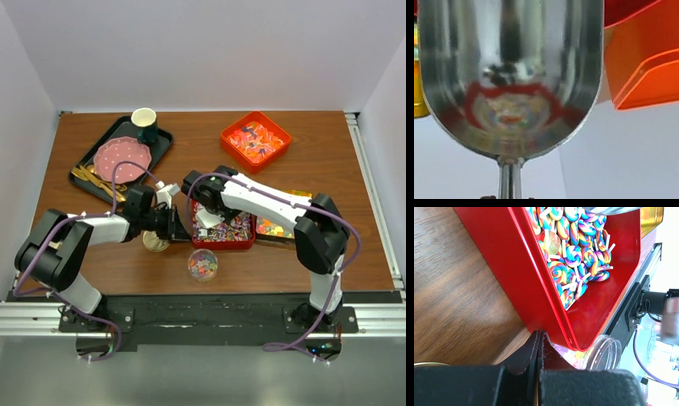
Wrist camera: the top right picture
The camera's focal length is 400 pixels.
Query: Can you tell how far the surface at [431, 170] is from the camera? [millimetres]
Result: about 620 millimetres
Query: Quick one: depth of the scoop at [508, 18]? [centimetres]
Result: about 11.9 centimetres
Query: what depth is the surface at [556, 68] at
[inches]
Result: about 4.8 inches
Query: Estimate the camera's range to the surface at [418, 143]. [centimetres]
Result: about 61.9 centimetres
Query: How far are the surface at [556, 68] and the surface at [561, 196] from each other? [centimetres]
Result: about 69.0 centimetres
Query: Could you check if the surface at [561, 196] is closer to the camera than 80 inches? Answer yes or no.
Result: yes
